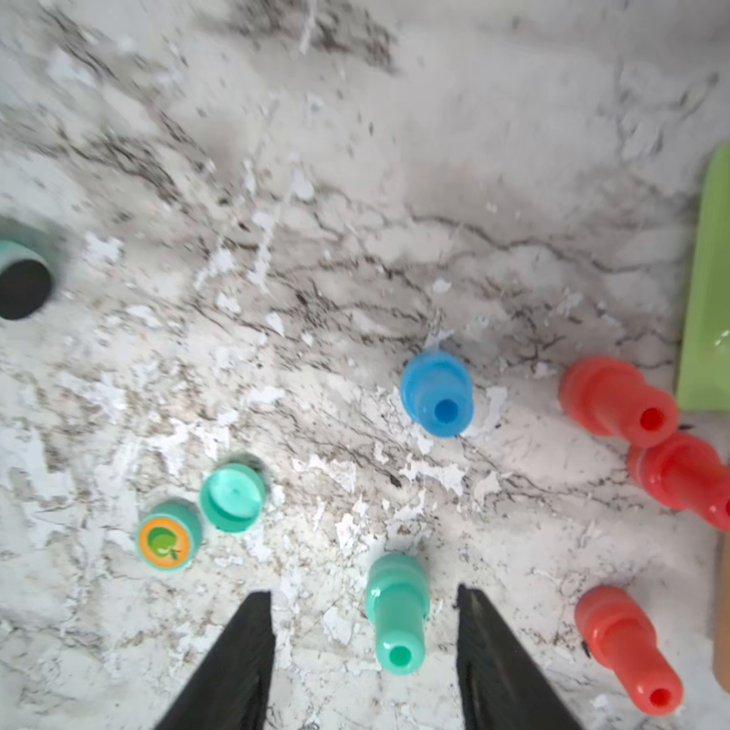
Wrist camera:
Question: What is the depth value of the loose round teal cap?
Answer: The camera is 7.1 in from the loose round teal cap.

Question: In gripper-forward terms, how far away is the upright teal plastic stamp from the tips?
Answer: Approximately 1.7 in.

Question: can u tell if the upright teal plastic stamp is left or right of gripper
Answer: Right, that's it.

